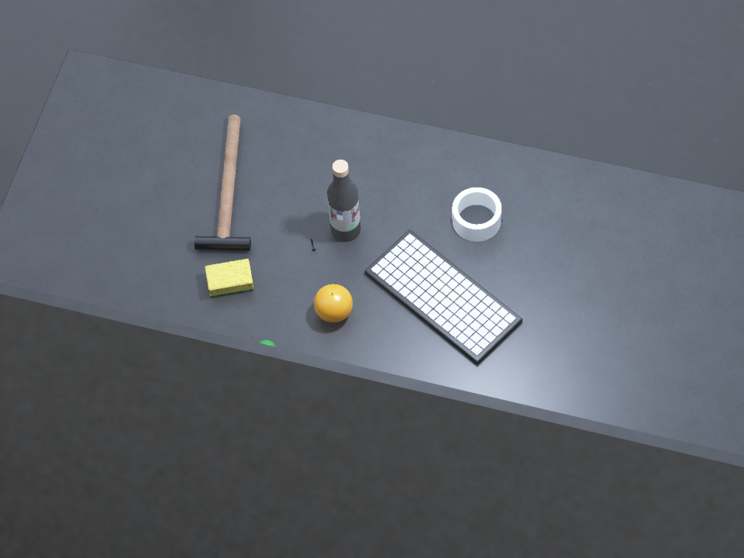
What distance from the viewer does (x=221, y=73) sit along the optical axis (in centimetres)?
558.6

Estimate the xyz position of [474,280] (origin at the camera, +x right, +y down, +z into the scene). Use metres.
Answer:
(0.201, 0.004, 4.207)

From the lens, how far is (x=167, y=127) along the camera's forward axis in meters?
4.43

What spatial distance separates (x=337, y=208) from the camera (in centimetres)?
417.0

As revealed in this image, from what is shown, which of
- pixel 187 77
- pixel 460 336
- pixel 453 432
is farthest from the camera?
pixel 187 77

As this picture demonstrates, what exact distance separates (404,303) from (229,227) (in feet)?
1.28

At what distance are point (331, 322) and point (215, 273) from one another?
0.832ft

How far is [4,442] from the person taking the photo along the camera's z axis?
4194 millimetres

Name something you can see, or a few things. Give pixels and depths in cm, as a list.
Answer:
- keyboard (443,297): 418.5 cm

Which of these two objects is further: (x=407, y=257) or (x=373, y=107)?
(x=373, y=107)

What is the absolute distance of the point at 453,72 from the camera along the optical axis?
5562mm

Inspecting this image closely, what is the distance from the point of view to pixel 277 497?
4.05 meters

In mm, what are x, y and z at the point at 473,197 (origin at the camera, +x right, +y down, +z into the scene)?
(202, -163, 4282)

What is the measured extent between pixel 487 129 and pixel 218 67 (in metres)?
0.73

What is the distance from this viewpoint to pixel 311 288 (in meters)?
4.22

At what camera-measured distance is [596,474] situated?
3585mm

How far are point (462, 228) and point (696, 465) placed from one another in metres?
0.95

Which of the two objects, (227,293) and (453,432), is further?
(227,293)
